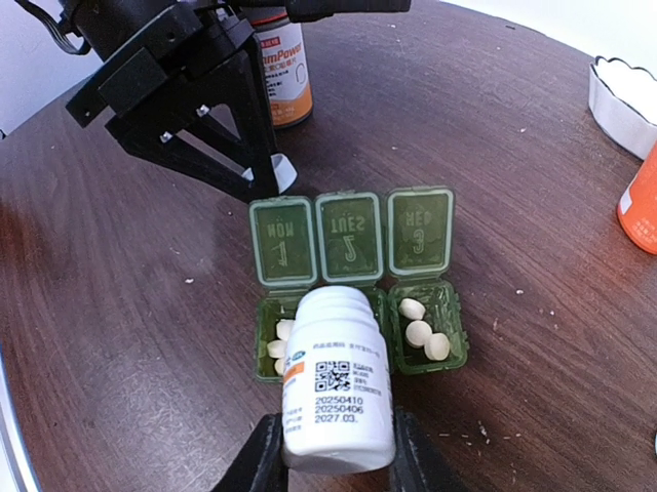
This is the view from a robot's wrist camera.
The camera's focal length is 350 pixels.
Query: Give a pixel on an uncapped white bottle, and its distance along the optical axis in inches. Answer unknown if you can't see it.
Result: (337, 384), 3 in
Query: For this image, determine the depth of the dark-green pill box at (421, 359). [inches] No need to be exact. Just the number. Answer unknown if you can't see it.
Result: 6
